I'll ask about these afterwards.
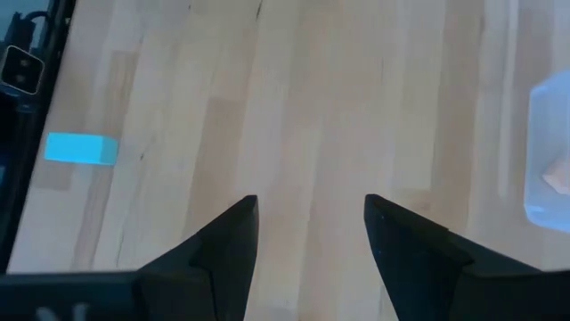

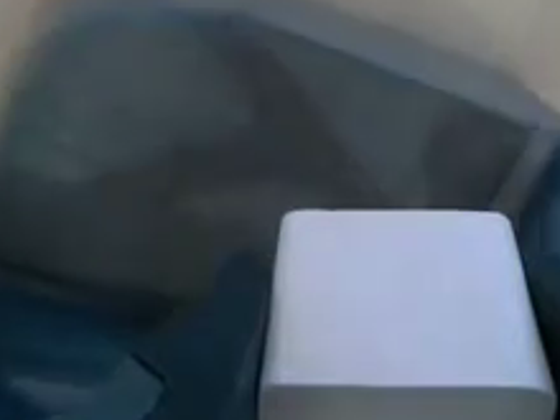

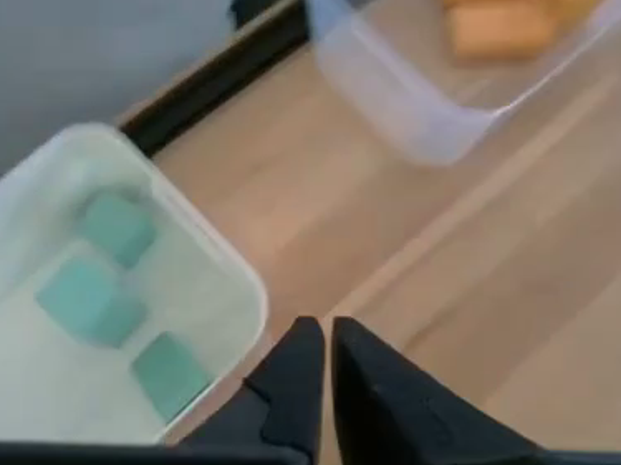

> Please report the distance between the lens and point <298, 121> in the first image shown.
The depth is 352 millimeters.
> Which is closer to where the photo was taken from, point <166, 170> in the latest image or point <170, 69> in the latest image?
Closer: point <166, 170> in the latest image
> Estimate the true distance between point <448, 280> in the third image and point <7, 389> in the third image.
Approximately 257 millimeters.
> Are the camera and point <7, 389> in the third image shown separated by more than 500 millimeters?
no
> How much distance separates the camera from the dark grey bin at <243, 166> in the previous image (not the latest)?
282 millimeters.
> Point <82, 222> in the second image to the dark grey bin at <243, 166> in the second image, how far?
Estimated: 56 millimeters.
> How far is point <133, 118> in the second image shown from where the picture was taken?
261 millimeters from the camera.
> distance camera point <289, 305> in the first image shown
Around 326 millimeters.
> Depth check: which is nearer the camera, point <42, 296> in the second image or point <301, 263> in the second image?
point <301, 263> in the second image
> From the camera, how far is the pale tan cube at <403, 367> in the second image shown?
Close to 78 millimeters.
